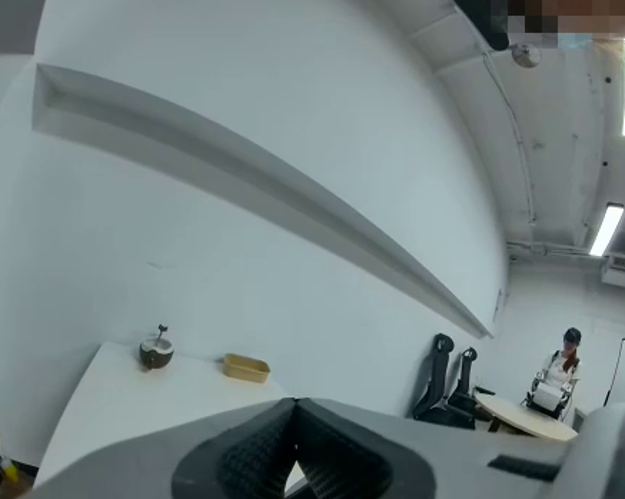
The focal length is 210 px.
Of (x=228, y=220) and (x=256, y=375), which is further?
(x=228, y=220)

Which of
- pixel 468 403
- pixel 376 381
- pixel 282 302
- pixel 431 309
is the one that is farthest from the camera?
pixel 468 403

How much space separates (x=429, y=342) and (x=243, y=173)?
2094mm

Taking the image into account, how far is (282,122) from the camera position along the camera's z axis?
750 millimetres

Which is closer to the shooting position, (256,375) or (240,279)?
(256,375)

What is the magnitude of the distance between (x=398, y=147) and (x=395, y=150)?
4.5 cm

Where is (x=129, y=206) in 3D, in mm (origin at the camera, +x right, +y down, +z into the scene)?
(-592, -168, 580)

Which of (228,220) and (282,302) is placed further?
(282,302)

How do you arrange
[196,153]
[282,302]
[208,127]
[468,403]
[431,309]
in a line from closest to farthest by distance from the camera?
[208,127] < [196,153] < [282,302] < [431,309] < [468,403]

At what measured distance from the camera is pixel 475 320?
2.488 metres

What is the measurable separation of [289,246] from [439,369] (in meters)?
2.215

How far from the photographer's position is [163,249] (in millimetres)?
638

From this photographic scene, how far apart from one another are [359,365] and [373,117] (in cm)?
142.7

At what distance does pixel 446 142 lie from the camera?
167.3 cm

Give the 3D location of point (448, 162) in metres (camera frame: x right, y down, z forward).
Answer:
(1.130, -0.764, 1.668)

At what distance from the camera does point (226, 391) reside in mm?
535

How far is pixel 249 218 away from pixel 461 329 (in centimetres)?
291.4

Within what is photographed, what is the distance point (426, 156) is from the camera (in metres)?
1.420

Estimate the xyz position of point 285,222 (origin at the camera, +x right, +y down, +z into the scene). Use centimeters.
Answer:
(-11.3, -11.6, 91.2)

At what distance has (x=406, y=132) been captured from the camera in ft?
4.155

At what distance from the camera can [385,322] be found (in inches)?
53.50

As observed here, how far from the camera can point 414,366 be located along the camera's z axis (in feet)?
5.556

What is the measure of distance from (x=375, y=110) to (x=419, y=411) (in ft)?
9.302
